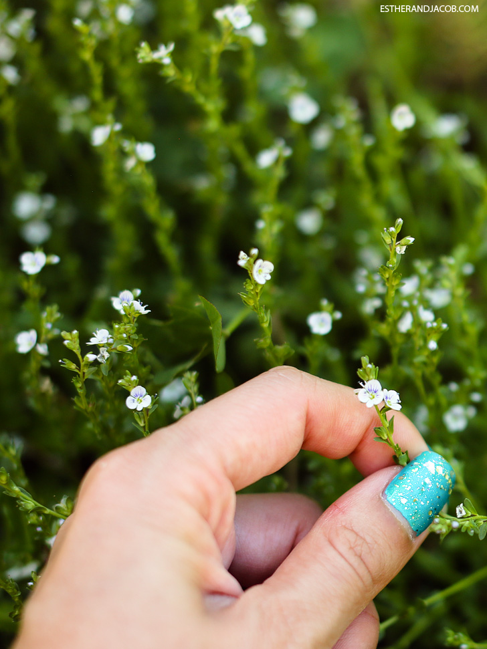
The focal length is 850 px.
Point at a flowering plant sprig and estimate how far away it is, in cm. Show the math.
Location: (108, 358)
Opposite edges: (95, 430), (126, 290)
Size in pixels = sqrt((126 - 95)^2 + (430 - 290)^2) = 143 px
Physical size ≈ 3.9 cm
Depth = focal length * physical size / size in pixels = 850 * 3.9 / 143 = 23.2 cm
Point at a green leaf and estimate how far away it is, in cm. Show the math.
Location: (215, 333)
Opposite edges: (205, 297), (223, 370)
Size in pixels = sqrt((223 - 205)^2 + (370 - 297)^2) = 75 px
Physical size ≈ 2.0 cm
Depth = focal length * physical size / size in pixels = 850 * 2.0 / 75 = 22.7 cm
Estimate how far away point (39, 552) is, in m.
0.266
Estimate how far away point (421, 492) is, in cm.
21.8
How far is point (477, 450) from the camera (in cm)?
30.0
